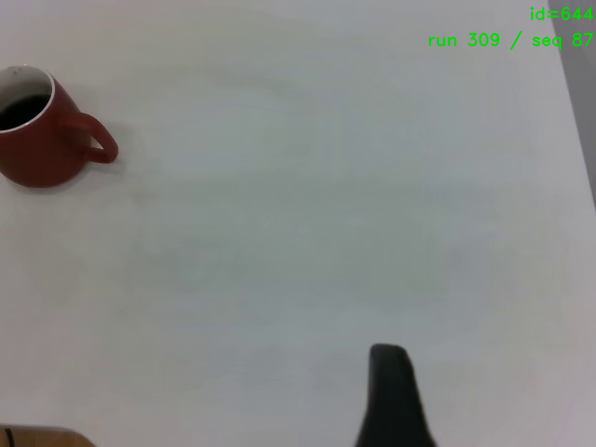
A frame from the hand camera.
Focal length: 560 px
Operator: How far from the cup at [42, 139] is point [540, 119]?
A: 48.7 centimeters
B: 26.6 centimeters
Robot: A
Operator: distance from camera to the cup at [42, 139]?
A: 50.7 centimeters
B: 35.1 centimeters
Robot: A
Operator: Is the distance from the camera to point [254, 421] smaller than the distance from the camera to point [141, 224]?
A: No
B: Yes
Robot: B
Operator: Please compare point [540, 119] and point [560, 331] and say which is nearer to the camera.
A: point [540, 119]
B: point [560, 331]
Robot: B
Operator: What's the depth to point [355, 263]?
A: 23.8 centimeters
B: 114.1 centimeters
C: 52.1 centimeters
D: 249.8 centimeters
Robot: C
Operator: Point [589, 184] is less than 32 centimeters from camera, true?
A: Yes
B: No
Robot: B
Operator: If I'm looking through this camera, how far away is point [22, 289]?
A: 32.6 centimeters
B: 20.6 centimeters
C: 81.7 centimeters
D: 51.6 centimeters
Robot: D
